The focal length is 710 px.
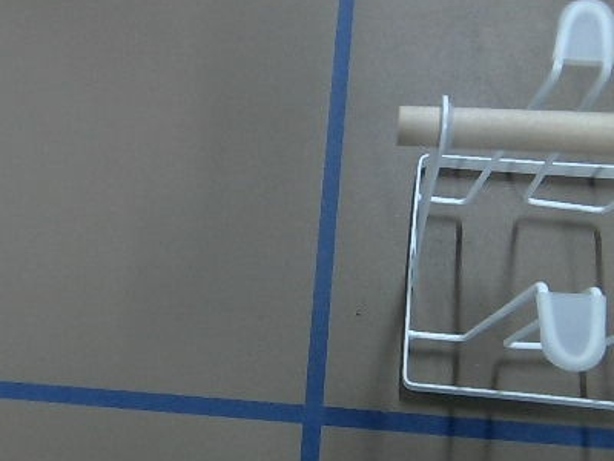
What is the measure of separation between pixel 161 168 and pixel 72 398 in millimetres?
147

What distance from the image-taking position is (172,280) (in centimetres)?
41.1

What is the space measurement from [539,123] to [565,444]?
198 millimetres

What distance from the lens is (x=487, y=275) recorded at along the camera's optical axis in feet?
1.29

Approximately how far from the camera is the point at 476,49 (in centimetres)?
44.3

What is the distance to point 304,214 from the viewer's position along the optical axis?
0.42 metres

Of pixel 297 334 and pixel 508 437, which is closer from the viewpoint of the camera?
pixel 508 437

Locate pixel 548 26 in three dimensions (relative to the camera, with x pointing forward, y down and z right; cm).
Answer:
(44.4, -12.3, 14.6)

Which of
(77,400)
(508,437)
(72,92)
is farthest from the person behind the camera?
(72,92)

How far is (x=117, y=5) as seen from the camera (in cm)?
48.2

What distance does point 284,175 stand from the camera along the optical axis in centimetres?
42.6

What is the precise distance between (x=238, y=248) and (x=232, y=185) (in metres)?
0.04

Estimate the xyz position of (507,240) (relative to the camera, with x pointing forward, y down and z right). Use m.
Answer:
(0.397, 0.006, 0.109)

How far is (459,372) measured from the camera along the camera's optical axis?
0.38m

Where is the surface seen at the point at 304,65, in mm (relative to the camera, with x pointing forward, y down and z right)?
(451, -104, -2)

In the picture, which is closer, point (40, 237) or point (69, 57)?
point (40, 237)

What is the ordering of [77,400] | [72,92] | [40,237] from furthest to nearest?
[72,92] → [40,237] → [77,400]

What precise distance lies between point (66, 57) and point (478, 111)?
32.8cm

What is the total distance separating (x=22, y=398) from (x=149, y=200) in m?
0.14

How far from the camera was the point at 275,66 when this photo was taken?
453 mm

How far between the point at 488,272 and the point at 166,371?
186 mm

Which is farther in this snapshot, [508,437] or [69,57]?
[69,57]

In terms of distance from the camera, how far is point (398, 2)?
0.46 metres
